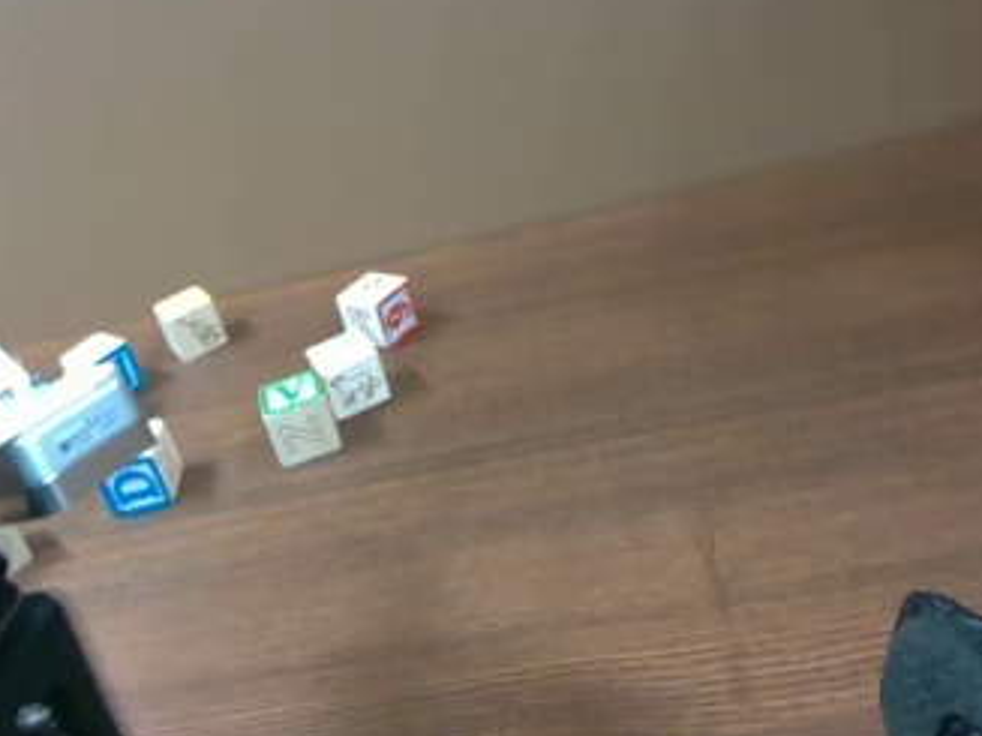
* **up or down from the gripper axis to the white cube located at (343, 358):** down
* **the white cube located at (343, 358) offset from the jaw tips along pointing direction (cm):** 35
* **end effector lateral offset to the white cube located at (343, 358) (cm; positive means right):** -4
